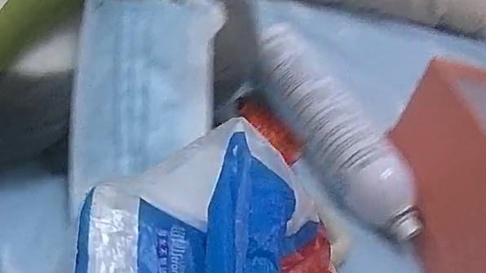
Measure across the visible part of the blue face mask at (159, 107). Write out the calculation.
Physical size ~ 9.5 cm
Endpoints: (73, 97), (212, 114)
Apparent size = sqrt((212 - 73)**2 + (114 - 97)**2) = 140 px
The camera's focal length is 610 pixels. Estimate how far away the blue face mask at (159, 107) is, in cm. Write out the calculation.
Depth = focal length * physical size / apparent size = 610 * 9.5 / 140 = 41.4 cm
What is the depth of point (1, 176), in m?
0.400
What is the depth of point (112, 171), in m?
0.407
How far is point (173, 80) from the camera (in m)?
0.414
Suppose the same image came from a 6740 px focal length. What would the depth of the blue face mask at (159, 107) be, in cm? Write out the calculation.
Depth = focal length * physical size / apparent size = 6740 * 9.5 / 140 = 457.4 cm
